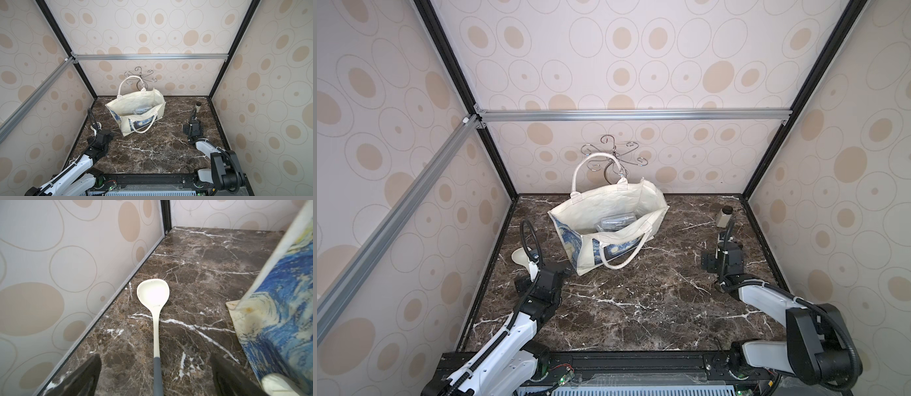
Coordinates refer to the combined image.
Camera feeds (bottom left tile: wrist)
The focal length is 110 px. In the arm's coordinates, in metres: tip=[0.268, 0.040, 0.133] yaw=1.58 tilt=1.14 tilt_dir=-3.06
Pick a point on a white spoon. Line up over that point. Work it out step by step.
White spoon: pixel (153, 292)
Spot straight below the gripper: (167, 375)
Offset right in the image ≈ -0.021 m
Offset up in the image ≈ 0.158 m
Image right, in the arm's axes = (cos(yaw), sin(yaw)) = (cos(1.58), sin(1.58)) = (-0.009, 1.000)
Image up, in the arm's axes = (-sin(yaw), cos(yaw)) = (-1.000, -0.009)
Move = offset right * image right + offset up * image up = -0.021 * (-0.009, 1.000) + 0.158 * (-1.000, -0.009) = (-0.158, -0.022) m
Target = tip + move = (0.268, 0.040) + (-0.158, -0.022) = (0.110, 0.018) m
Distance to move = sqrt((-0.158)^2 + (-0.022)^2) = 0.160 m
Lined up already (within 0.02 m)? 0.160 >= 0.02, so no
